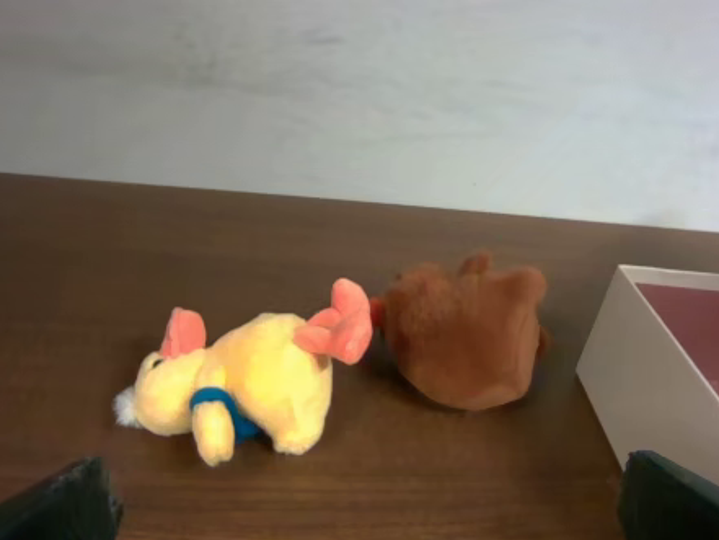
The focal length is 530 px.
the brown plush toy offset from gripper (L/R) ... right by 2.0 inches
